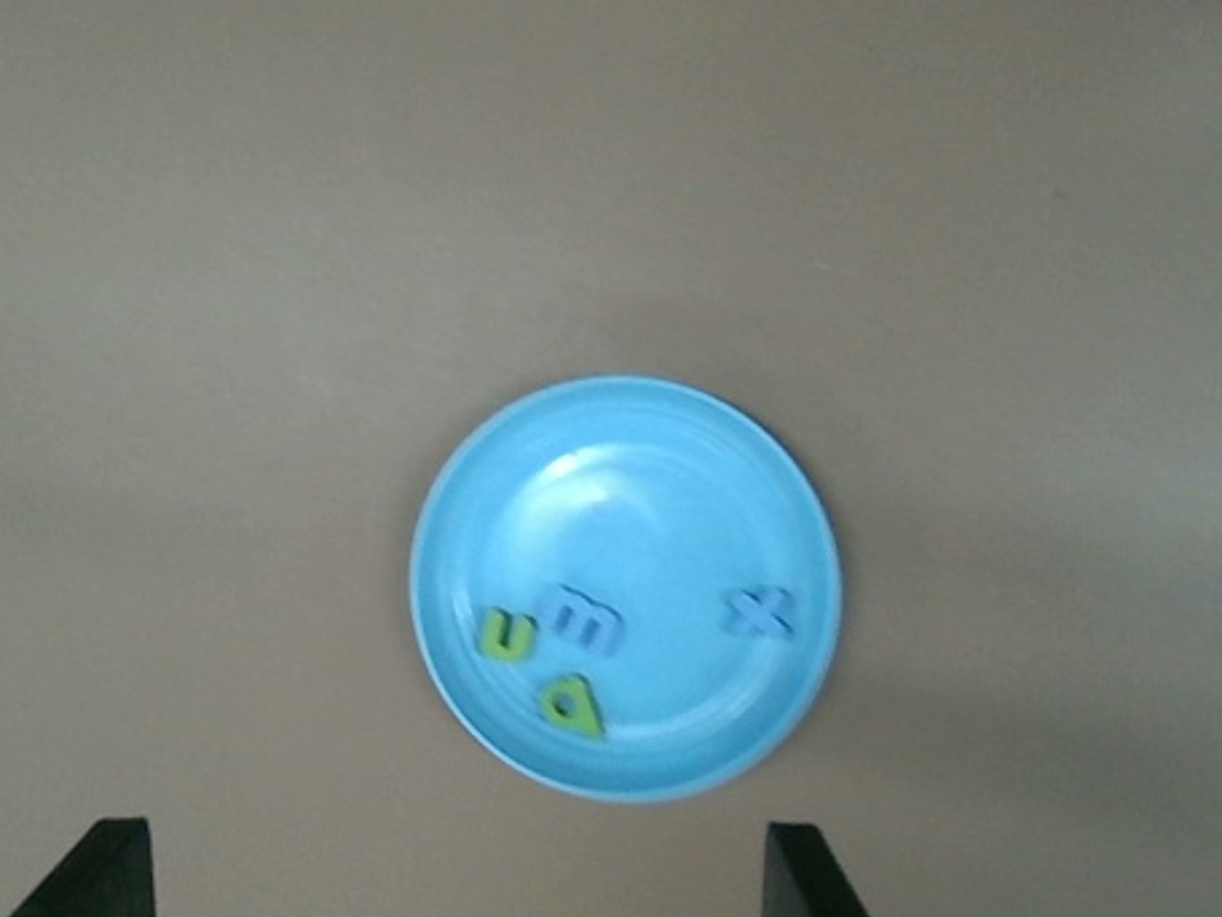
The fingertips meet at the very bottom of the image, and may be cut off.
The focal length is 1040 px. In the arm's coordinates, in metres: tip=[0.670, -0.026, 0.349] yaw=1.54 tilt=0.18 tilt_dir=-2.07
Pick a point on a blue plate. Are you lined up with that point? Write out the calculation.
Blue plate: at (625, 585)
Spot straight below the gripper: (619, 609)
Gap right in the image ≈ 0.003 m
Gap up in the image ≈ 0.011 m
Image right, in the arm's axes = (cos(yaw), sin(yaw)) = (cos(1.54), sin(1.54)) = (0.031, 1.000)
Image up, in the arm's axes = (-sin(yaw), cos(yaw)) = (-1.000, 0.031)
Move = gap right · image right + gap up · image up = 0.003 · (0.031, 1.000) + 0.011 · (-1.000, 0.031) = (-0.011, 0.003) m
Goal = tip + move = (0.670, -0.026) + (-0.011, 0.003) = (0.659, -0.023) m
Distance to move = √((-0.011)² + 0.003²) = 0.011 m
Lined up (within 0.02 m)? 0.011 < 0.02, so yes
